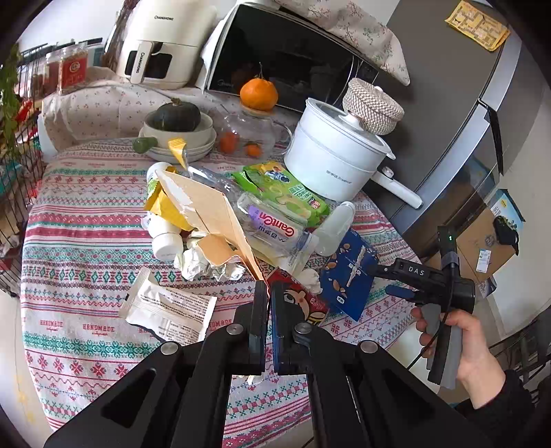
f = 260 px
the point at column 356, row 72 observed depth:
43.9 cm.
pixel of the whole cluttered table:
column 86, row 248
